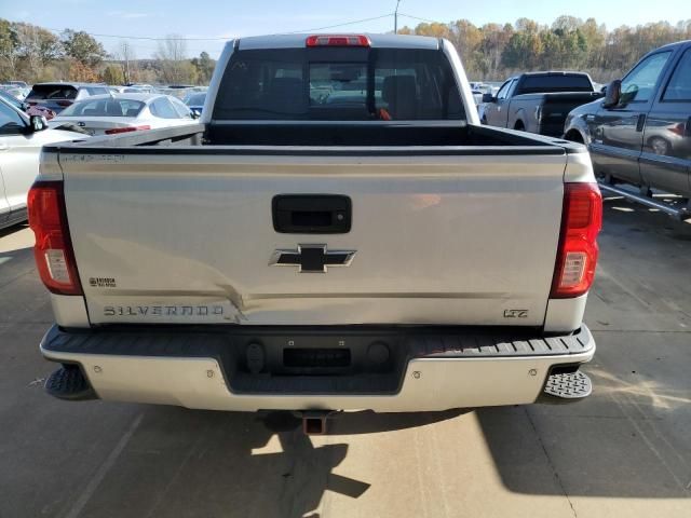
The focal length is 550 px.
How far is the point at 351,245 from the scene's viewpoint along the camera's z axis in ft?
7.07

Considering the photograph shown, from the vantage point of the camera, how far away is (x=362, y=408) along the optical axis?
89.7 inches

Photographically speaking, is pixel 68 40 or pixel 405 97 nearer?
pixel 405 97

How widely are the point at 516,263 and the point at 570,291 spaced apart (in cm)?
27

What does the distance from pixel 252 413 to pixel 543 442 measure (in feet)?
5.47

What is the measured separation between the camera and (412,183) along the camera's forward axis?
2.11 m

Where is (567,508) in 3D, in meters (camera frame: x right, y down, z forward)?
(1.03, 1.16, 2.54)

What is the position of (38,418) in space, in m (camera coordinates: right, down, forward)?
(-1.83, 0.95, 3.25)

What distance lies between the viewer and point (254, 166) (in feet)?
6.88

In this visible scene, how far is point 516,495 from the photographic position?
2617 mm

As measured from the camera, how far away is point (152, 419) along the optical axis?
10.6 feet

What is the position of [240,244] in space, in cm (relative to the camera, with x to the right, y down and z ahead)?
(-42, -6, 216)

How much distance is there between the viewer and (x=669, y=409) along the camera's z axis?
330 cm

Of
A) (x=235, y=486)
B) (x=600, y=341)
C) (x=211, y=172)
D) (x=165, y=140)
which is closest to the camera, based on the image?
(x=211, y=172)

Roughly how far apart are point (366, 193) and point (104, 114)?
381 inches

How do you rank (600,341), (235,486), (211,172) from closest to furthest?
(211,172)
(235,486)
(600,341)

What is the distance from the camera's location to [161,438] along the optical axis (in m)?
3.06

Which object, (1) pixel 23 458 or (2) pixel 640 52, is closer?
(1) pixel 23 458

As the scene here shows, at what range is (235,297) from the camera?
2.26 metres

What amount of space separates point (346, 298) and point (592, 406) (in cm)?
201

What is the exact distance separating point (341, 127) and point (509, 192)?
215cm

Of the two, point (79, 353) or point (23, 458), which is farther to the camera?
point (23, 458)

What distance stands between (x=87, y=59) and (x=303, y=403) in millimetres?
75428
